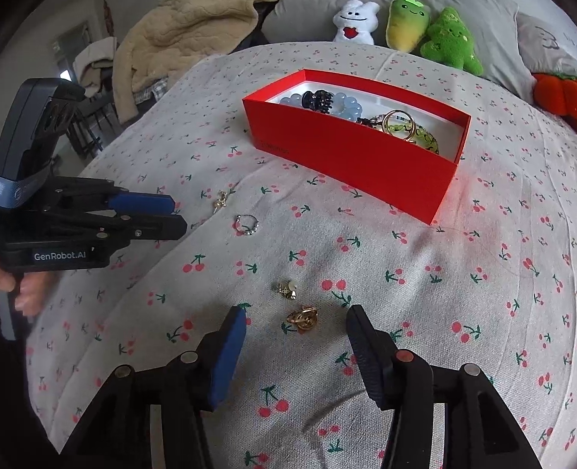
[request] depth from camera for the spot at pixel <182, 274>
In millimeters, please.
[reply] 143 millimeters
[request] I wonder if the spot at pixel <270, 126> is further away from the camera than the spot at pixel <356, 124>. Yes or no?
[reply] yes
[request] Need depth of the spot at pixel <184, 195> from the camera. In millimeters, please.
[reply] 194 millimeters
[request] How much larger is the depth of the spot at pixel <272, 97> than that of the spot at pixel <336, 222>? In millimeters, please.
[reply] 52 millimeters
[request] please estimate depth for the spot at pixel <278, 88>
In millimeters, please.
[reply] 207 millimeters
